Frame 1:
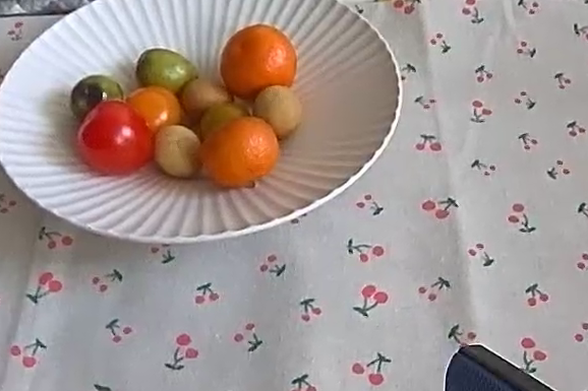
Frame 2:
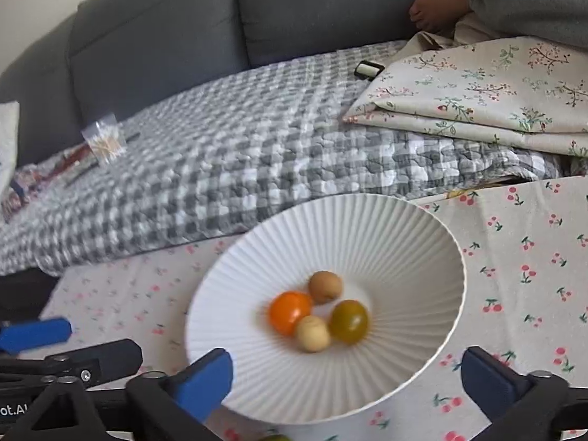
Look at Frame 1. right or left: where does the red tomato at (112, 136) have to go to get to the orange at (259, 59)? right
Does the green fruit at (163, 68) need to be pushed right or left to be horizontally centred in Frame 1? right
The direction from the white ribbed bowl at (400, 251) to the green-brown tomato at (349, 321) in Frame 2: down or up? down
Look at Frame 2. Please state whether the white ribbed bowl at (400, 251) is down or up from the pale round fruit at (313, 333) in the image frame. up
